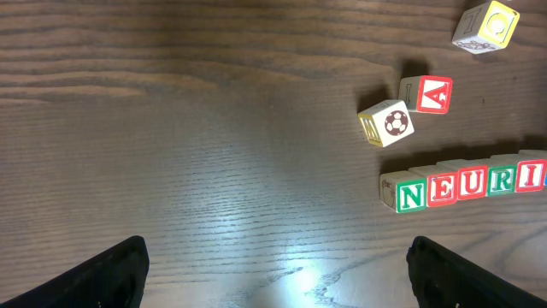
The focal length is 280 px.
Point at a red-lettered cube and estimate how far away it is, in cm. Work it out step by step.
Location: (424, 90)
Endpoints: (423, 112), (427, 75)
Span in pixels = sqrt((427 - 423)^2 + (112 - 75)^2) = 37 px
True span ≈ 3.1 cm
Distance from the camera = focal length * true span / span in pixels = 280 * 3.1 / 37 = 23.5 cm
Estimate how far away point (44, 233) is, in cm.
24.2
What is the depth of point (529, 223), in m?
0.303
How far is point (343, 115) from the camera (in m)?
0.256
